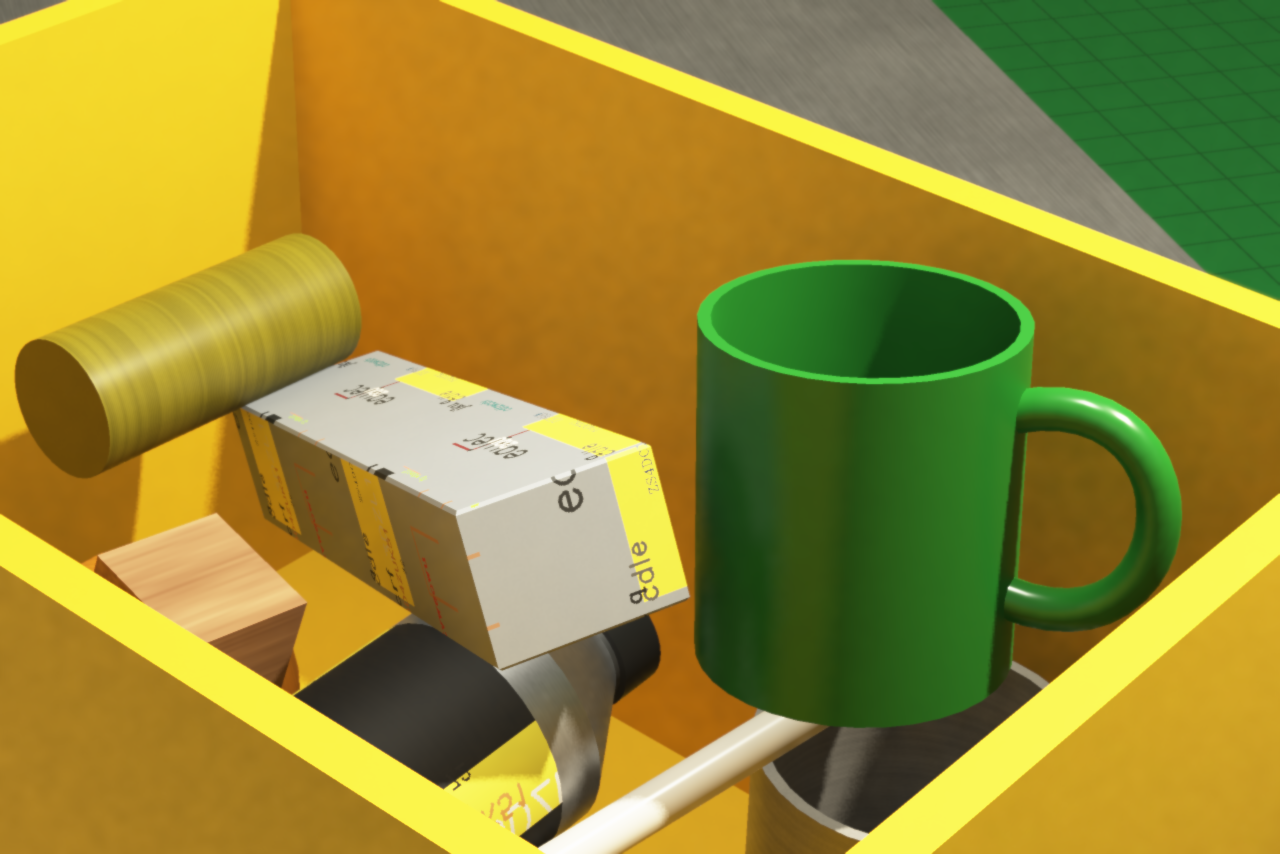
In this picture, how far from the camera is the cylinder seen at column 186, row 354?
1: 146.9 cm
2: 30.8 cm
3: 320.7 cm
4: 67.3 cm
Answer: 4
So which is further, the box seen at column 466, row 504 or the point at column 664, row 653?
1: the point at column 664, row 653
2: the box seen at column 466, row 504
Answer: 1
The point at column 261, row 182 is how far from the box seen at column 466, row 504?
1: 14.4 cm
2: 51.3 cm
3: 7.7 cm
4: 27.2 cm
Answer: 4
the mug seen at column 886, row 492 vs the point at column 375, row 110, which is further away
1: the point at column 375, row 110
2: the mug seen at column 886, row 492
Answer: 1
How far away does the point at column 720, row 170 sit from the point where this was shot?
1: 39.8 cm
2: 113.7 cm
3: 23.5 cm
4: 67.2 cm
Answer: 4
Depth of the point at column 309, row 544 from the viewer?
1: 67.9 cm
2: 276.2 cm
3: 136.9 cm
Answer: 1
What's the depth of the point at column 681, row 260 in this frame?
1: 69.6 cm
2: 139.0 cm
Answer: 1
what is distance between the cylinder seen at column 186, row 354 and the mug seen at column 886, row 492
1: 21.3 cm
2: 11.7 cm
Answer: 1
